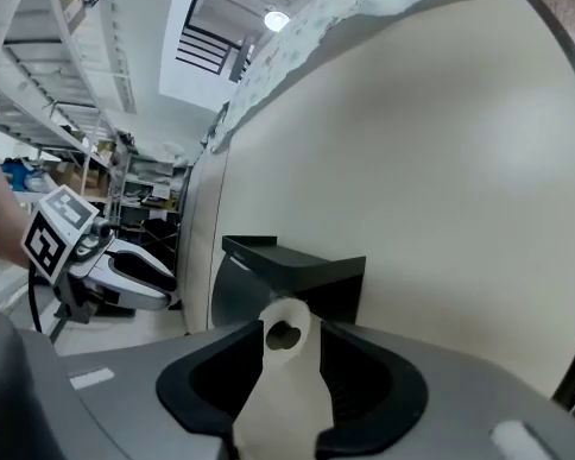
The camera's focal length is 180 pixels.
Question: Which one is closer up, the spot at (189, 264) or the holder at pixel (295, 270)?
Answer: The holder at pixel (295, 270).

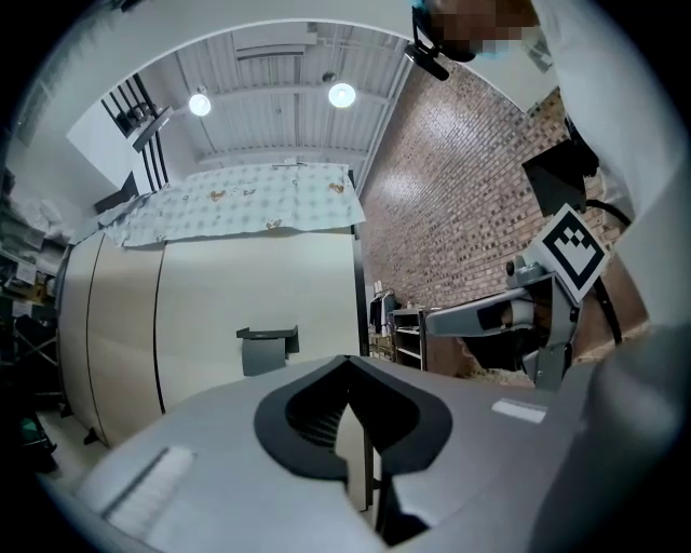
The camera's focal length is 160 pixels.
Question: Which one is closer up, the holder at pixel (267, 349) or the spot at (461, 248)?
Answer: The holder at pixel (267, 349).

